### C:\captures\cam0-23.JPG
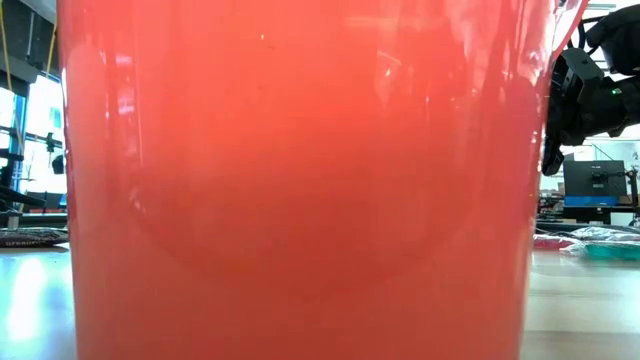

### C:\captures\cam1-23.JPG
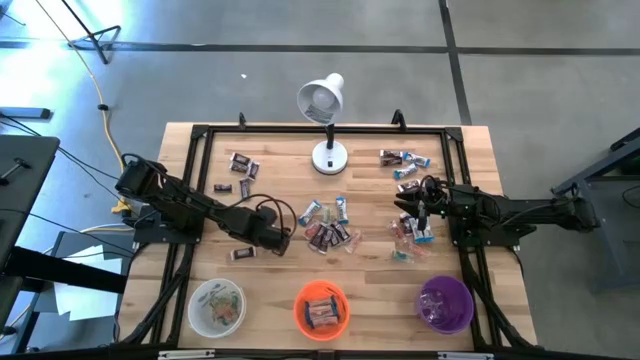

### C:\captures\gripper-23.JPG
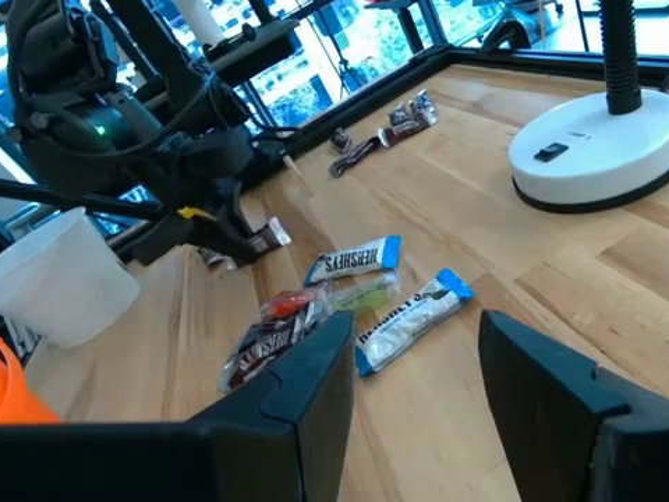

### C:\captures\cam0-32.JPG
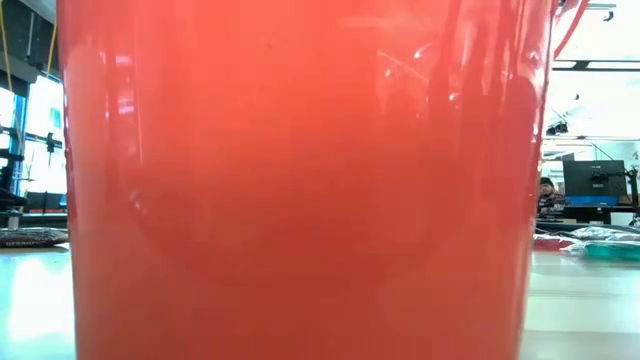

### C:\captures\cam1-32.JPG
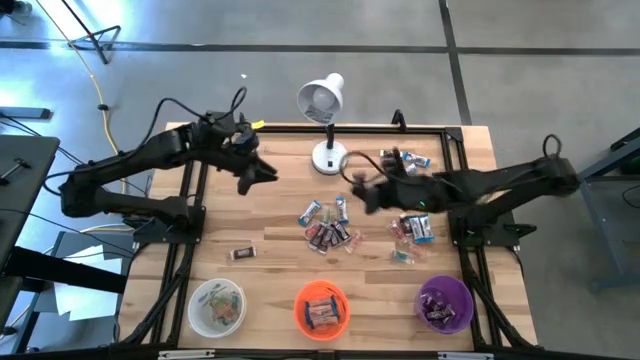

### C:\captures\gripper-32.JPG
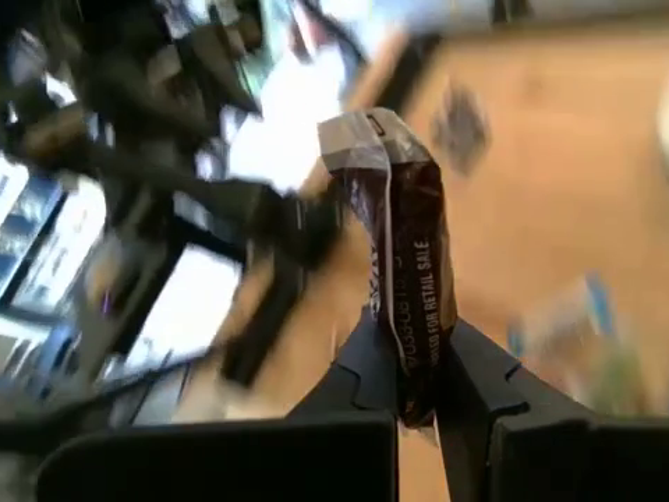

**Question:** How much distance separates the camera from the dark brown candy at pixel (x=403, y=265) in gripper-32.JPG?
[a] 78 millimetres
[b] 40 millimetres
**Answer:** a

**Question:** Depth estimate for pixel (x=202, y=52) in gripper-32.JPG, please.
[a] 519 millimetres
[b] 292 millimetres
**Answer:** b

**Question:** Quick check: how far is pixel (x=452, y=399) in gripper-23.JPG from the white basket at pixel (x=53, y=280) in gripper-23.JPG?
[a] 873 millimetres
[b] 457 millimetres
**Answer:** b

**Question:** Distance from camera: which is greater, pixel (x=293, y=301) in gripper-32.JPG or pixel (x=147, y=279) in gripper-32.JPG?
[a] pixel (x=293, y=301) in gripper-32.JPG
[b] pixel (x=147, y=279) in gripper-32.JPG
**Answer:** b

